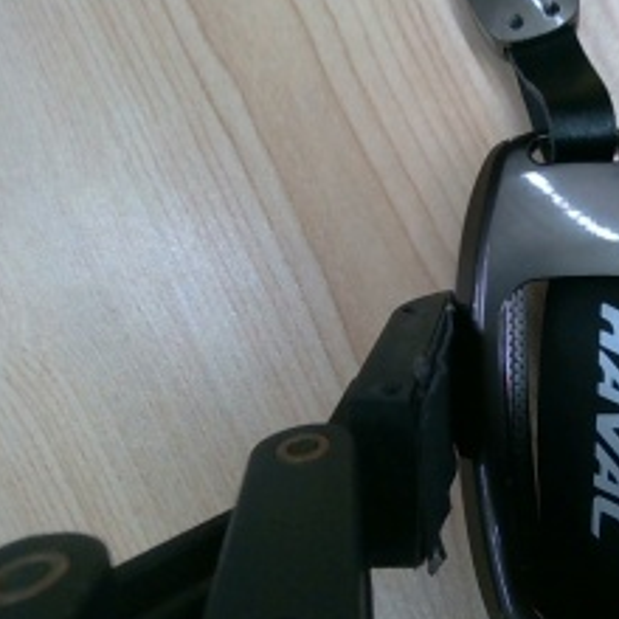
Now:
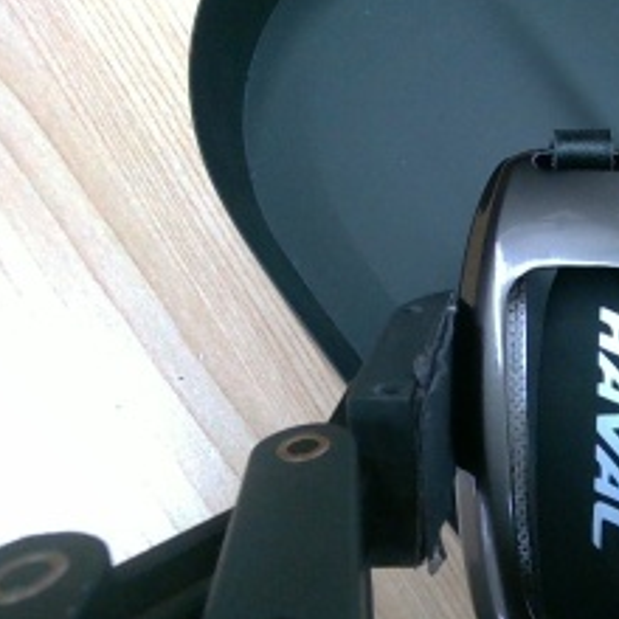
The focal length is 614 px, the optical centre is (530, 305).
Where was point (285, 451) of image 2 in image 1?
on the gripper
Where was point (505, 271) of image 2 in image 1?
moved
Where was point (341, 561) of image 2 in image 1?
on the gripper
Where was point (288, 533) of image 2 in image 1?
on the gripper
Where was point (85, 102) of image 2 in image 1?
out of view
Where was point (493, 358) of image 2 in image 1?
moved
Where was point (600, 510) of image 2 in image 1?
moved
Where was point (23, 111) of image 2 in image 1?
out of view
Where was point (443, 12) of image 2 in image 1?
out of view
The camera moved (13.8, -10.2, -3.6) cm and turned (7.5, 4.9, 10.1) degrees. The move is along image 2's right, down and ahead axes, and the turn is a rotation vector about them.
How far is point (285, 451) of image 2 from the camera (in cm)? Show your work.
Same point in image 1: it moves with the camera, so can't triangulate
Depth by eye ~ 6.5 cm
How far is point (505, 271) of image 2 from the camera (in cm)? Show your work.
Same point in image 1: it moved, so can't triangulate
Depth by eye ~ 8.3 cm
